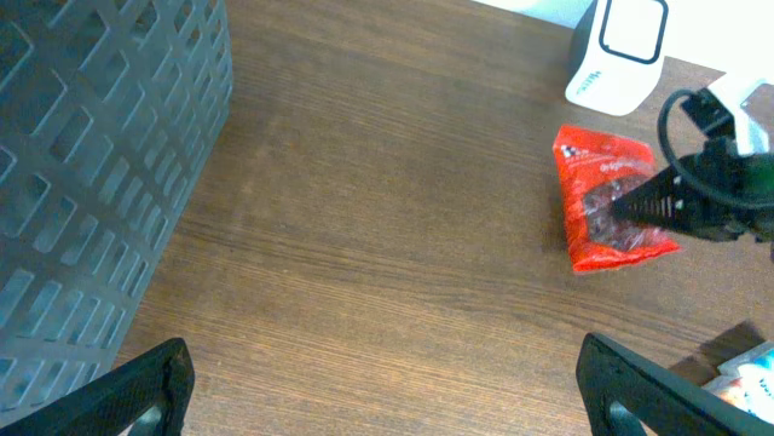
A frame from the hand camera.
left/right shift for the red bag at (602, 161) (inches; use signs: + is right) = +8.8
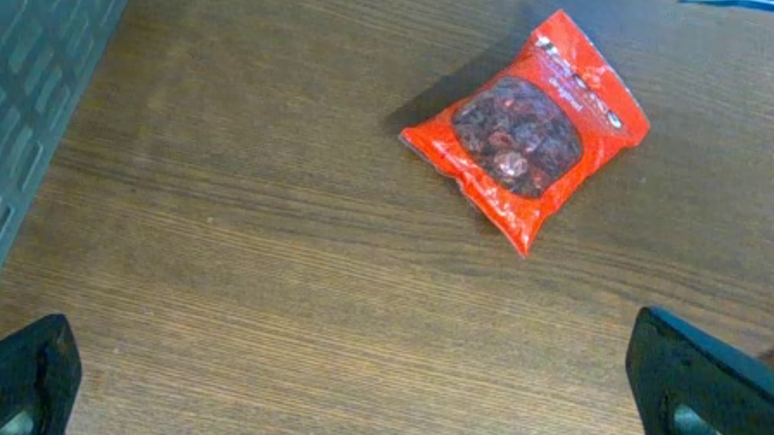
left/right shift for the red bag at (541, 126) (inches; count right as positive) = +5.0
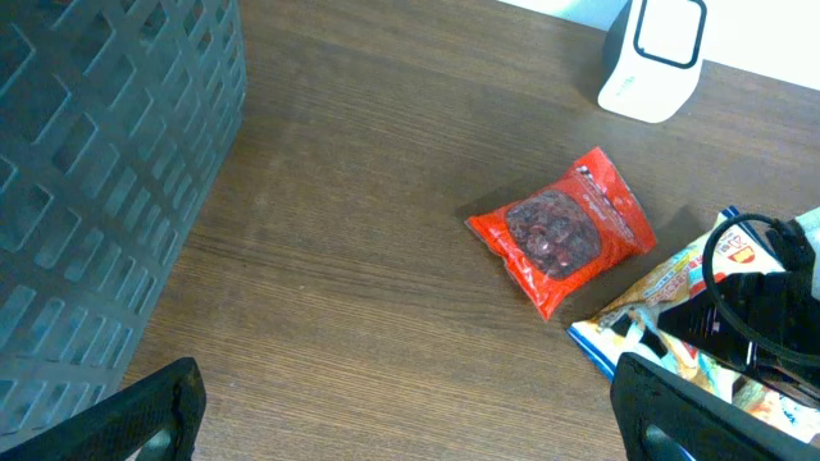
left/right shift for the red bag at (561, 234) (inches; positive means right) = +5.4
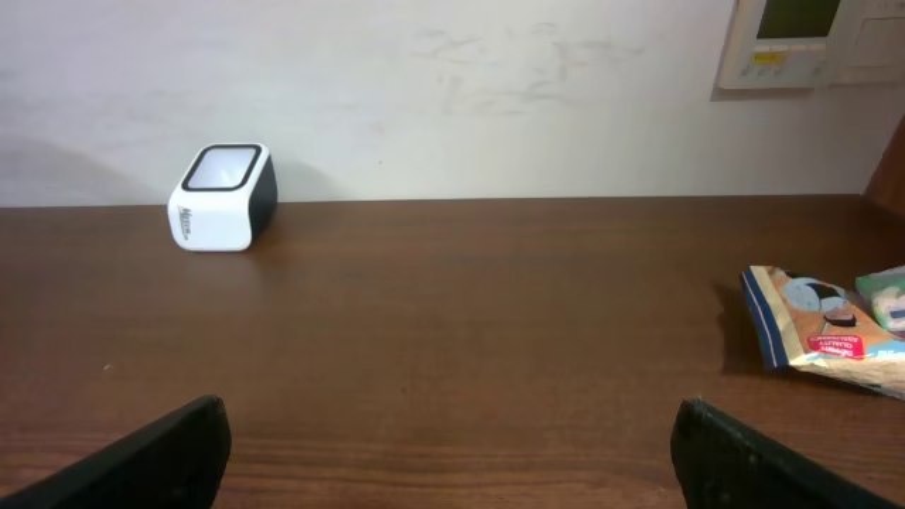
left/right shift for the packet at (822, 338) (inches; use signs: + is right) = +9.5
